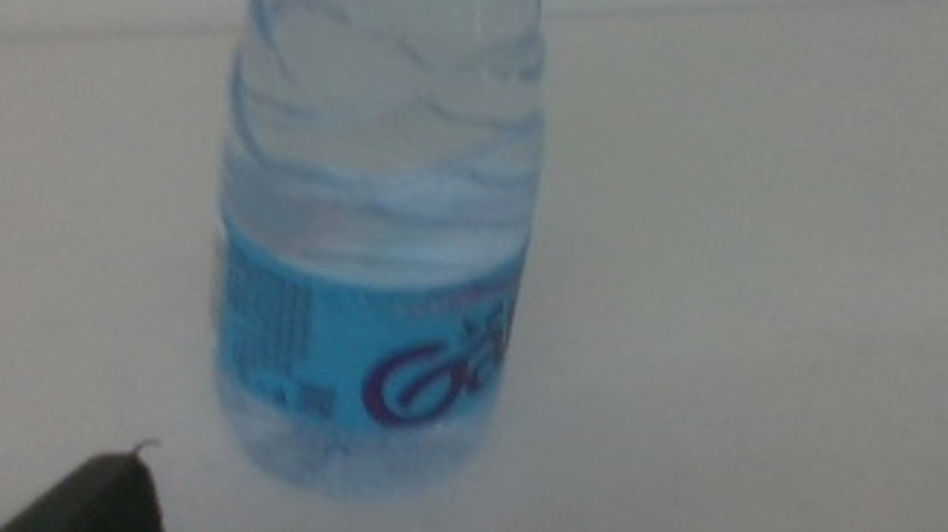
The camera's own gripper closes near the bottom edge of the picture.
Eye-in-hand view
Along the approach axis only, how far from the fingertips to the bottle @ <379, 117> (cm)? 12.5 cm.
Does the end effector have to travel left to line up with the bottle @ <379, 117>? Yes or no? Yes.
